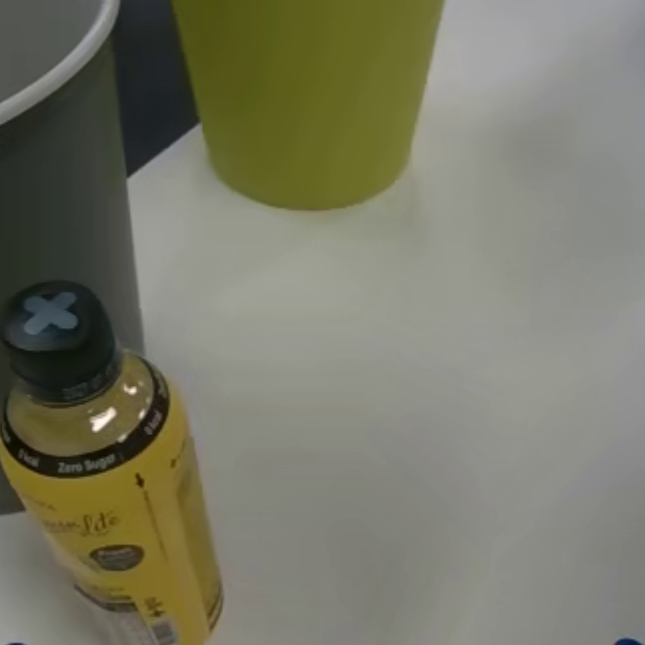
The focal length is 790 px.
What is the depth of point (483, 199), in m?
0.584
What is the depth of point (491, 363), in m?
0.491
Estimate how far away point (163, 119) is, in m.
1.938
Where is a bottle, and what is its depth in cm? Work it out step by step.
Location: (111, 465)
Opposite edges: (32, 516), (187, 423)
Apparent size = sqrt((187 - 32)**2 + (516 - 423)**2) = 181 px
Real size ~ 6.0 cm
Distance = focal length * real size / apparent size = 790 * 6.0 / 181 = 26.2 cm
